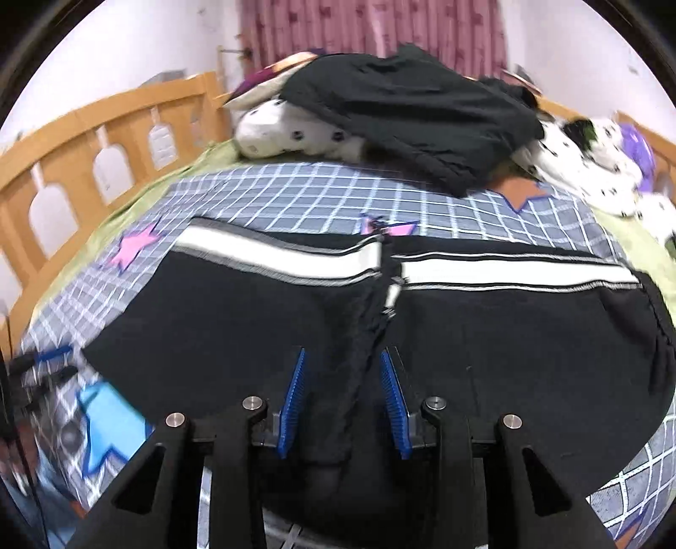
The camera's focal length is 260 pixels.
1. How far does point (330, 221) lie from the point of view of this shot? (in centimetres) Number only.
35.3
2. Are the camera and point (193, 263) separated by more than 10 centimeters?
yes
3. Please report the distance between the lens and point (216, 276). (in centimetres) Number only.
24.9
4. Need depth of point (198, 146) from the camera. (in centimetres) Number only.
87.7
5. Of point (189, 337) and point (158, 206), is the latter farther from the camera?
yes
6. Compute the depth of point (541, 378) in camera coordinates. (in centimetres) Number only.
14.9
